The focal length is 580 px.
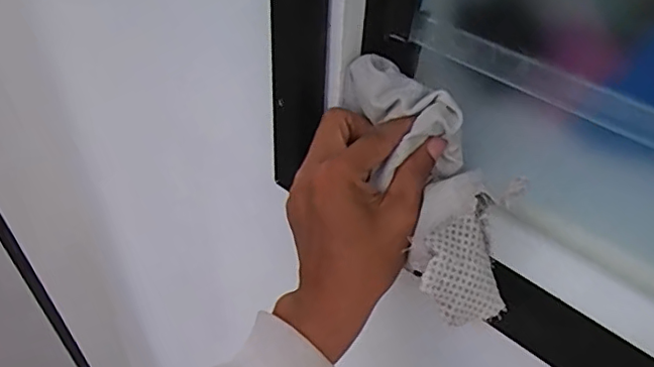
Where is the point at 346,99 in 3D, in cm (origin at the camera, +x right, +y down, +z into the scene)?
(1.3, -5.6, 38.3)

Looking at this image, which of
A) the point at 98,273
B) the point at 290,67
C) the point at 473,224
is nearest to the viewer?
the point at 473,224

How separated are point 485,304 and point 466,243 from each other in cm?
3.7

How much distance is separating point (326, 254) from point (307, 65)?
0.124 metres

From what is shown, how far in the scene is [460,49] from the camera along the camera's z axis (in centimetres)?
34.4

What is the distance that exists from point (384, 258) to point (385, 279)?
1.3 cm

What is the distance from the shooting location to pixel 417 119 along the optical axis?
1.134 ft

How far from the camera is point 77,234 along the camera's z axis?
40.93 inches

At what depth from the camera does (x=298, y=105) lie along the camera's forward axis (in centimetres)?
38.7

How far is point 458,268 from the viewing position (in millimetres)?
312

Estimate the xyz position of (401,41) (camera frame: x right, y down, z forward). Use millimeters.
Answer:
(46, -87, 358)

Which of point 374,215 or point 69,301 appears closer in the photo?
point 374,215

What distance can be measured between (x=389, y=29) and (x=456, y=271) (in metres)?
0.152

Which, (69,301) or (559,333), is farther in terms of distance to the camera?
(69,301)

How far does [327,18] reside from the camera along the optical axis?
35.3cm

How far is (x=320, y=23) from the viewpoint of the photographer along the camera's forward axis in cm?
35.5

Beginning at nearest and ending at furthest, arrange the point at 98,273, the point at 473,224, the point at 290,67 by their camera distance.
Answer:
the point at 473,224
the point at 290,67
the point at 98,273

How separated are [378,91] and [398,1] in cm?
5.4

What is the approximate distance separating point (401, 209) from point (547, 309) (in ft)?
0.333

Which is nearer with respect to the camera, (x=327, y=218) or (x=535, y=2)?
(x=327, y=218)

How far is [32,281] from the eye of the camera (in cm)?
88.9

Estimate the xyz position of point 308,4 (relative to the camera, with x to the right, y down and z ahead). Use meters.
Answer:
(-0.011, -0.107, 0.348)

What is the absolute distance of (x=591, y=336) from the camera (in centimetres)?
33.3
